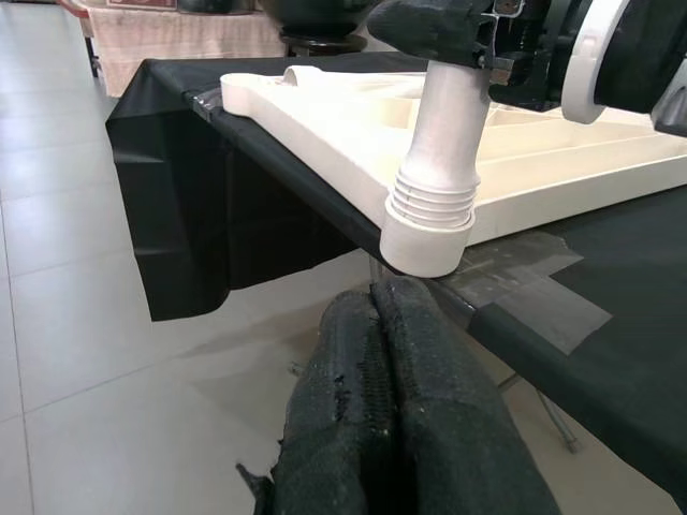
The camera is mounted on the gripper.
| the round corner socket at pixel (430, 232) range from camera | 10.3 in |
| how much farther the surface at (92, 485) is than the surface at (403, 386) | 26.6 in |
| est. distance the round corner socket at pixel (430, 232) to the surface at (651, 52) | 5.3 in |
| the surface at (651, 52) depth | 6.5 in |
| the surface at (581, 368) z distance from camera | 9.0 in |
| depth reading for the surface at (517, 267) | 11.9 in |
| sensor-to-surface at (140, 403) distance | 34.1 in |
